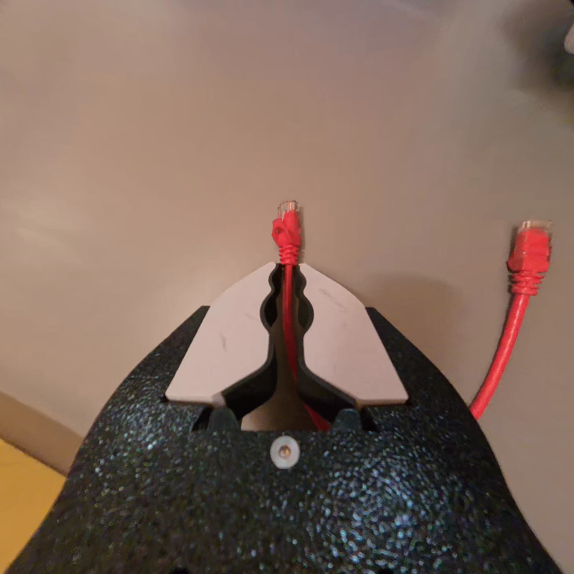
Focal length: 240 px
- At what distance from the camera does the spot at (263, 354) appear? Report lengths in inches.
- roughly 2.9 inches
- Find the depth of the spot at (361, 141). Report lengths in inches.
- roughly 6.0 inches
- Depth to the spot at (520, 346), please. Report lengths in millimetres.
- roughly 132 millimetres
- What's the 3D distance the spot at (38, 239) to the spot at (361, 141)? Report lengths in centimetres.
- roughly 22.6 centimetres
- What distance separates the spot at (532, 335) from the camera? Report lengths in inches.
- roughly 5.2 inches
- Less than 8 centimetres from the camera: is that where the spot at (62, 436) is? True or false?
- false
